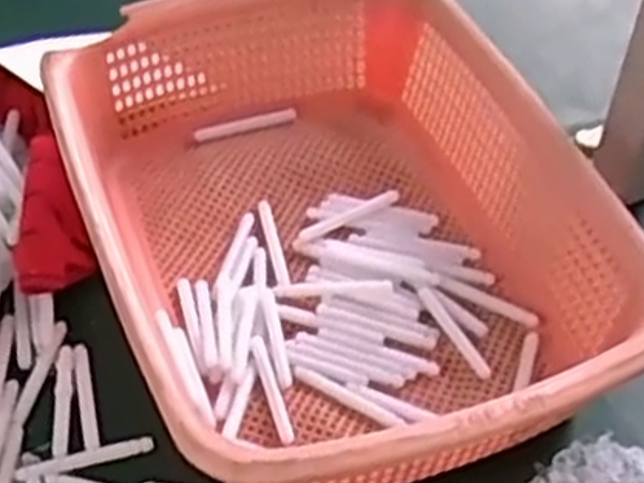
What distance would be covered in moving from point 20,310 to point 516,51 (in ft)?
1.15

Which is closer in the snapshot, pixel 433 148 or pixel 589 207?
pixel 589 207

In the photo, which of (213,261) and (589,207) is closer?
(589,207)

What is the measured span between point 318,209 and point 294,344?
9.2 cm

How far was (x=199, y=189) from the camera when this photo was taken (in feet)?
1.83

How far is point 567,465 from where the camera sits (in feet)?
1.47

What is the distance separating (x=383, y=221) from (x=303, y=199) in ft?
0.15

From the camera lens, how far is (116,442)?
0.46 metres

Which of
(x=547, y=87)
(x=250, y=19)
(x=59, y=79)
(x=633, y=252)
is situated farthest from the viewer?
(x=547, y=87)

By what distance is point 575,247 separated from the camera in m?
0.49

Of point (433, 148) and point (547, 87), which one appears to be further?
point (547, 87)

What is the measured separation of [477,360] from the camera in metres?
0.48

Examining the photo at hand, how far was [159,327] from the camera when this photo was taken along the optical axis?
49.1 centimetres

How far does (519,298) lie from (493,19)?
0.812ft

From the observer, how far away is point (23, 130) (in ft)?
1.89

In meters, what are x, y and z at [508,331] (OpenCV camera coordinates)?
(0.087, 0.042, 0.497)

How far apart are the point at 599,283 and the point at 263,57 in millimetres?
227

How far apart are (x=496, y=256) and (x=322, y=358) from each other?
0.362 feet

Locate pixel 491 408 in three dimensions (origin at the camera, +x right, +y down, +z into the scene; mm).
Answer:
(62, 61, 387)

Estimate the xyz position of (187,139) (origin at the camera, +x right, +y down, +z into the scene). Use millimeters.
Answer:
(-72, -54, 578)

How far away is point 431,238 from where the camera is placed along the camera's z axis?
21.64 inches

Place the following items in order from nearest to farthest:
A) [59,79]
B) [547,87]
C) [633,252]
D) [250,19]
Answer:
[633,252] → [59,79] → [250,19] → [547,87]

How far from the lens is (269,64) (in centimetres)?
59.1
